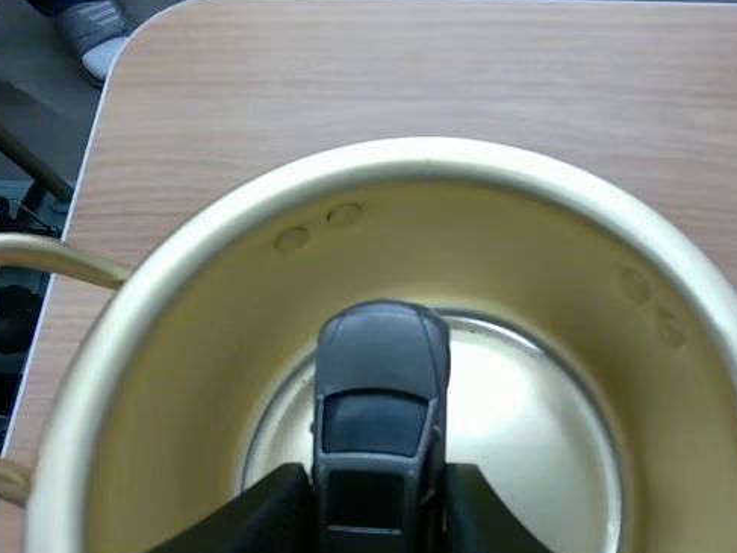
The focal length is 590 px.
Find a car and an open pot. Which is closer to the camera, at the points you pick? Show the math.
Car: at (382, 396), depth ≈ 10.6 cm
Open pot: at (721, 428), depth ≈ 13.2 cm
Compare the depths: 10.6 < 13.2
Closer to the camera: car
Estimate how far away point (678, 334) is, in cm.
14.1
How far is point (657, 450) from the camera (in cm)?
16.3
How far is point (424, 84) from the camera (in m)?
0.243
